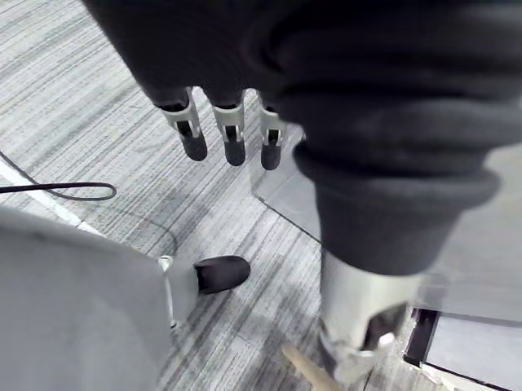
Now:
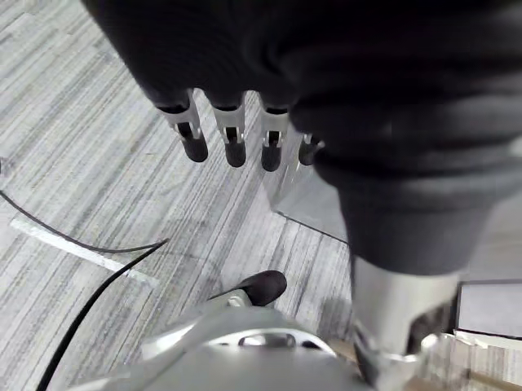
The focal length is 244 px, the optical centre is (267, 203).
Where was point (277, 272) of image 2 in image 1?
[243, 259]
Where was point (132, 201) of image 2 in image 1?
[102, 151]
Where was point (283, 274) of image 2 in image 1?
[249, 263]
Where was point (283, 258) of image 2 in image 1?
[253, 246]
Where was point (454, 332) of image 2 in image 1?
[420, 365]
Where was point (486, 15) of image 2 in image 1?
on the gripper
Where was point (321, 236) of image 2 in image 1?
[300, 233]
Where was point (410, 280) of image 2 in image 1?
on the gripper
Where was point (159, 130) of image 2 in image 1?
hidden
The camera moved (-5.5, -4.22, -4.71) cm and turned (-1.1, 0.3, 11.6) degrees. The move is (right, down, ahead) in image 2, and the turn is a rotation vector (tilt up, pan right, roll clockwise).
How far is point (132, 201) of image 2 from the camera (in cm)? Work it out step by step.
In image 1: (102, 151)
Lens distortion: small
Without the rotation = (102, 151) rotated by (1.1, -0.3, -11.6) degrees = (92, 181)
Disparity in x = 92 - 132 = -40 px
Pixels from centre = 92 - 267 = -175 px
Depth = (focal length · move right - pixels from centre · move ahead) / disparity = (244 · (-5.5) - (-175) · (-4.71)) / (-40) = (-1342 - 824.25) / (-40) = -2166.25 / (-40) = 54.2 cm
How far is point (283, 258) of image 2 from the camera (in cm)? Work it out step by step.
In image 1: (253, 246)
Lens distortion: small
Without the rotation = (253, 246) rotated by (1.1, -0.3, -11.6) degrees = (260, 243)
Disparity in x = 260 - 283 = -23 px
Pixels from centre = 260 - 267 = -7 px
Depth = (focal length · move right - pixels from centre · move ahead) / disparity = (244 · (-5.5) - (-7) · (-4.71)) / (-23) = (-1342 - 32.97) / (-23) = -1374.97 / (-23) = 59.8 cm
